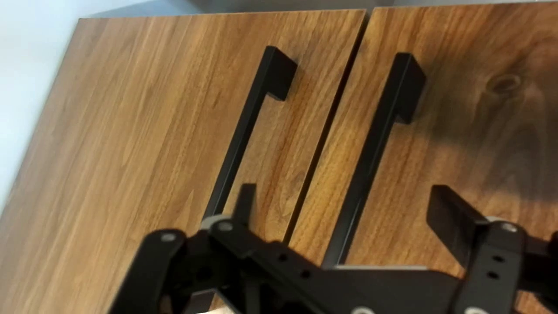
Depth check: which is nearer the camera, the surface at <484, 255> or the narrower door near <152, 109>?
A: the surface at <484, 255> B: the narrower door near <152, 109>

A: the surface at <484, 255>

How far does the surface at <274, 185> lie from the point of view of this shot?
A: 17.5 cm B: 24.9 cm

B: 24.9 cm

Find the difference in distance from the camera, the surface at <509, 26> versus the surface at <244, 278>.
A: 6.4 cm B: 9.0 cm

B: 9.0 cm

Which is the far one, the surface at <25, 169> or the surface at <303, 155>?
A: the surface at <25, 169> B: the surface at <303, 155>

A: the surface at <25, 169>

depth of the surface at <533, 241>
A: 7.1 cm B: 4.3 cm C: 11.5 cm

C: 11.5 cm

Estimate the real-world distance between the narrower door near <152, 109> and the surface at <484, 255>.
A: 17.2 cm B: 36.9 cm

B: 36.9 cm

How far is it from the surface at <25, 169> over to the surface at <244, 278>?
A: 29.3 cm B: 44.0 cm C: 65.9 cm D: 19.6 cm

C: 65.9 cm

